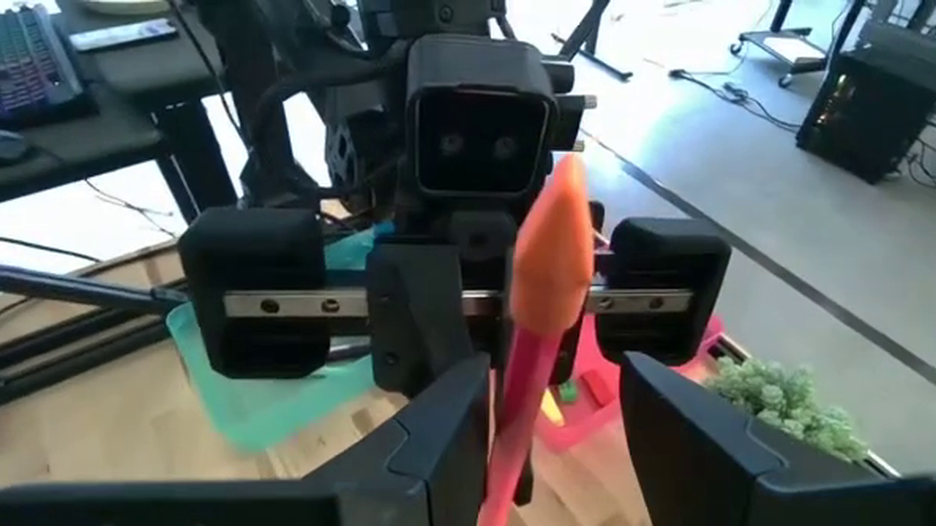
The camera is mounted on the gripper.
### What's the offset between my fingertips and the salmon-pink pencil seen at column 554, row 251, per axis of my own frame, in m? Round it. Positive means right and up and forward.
[0.00, 0.03, -0.02]

